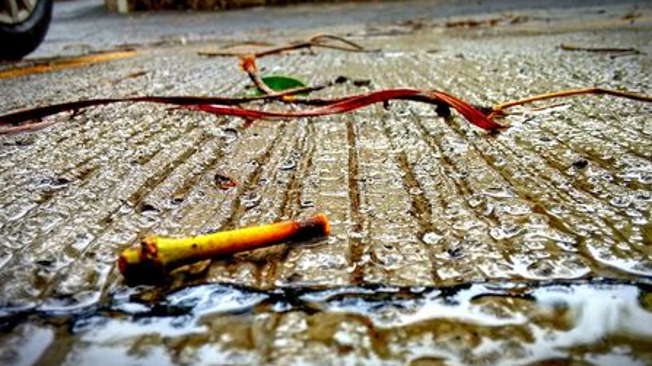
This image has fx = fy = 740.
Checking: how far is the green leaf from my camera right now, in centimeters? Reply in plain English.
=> About 53.4 cm.
